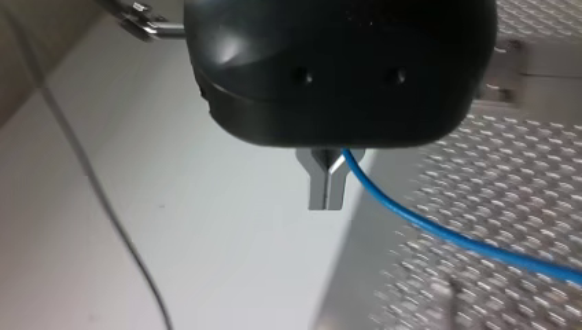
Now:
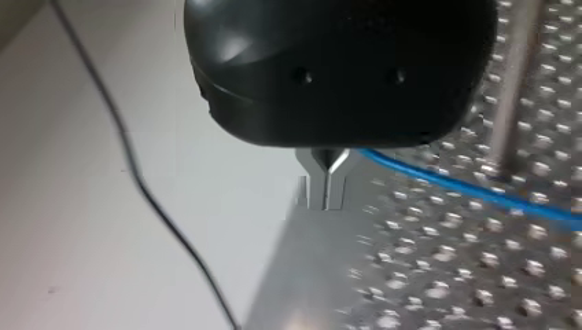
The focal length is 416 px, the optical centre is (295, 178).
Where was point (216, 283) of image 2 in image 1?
out of view
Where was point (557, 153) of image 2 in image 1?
out of view
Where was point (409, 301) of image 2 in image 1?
out of view
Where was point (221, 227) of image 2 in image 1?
out of view
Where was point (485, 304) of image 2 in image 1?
out of view
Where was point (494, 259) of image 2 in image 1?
out of view
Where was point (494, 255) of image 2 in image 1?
out of view
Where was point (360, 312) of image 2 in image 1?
out of view
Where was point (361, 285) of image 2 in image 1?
out of view
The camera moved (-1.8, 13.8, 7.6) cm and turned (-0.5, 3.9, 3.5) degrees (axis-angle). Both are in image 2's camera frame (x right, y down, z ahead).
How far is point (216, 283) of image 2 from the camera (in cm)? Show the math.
Same point in image 1: out of view, so can't triangulate
Estimated depth ≈ 24.8 cm
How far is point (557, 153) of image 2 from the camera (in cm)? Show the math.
Same point in image 1: out of view, so can't triangulate
Estimated depth ≈ 23.4 cm
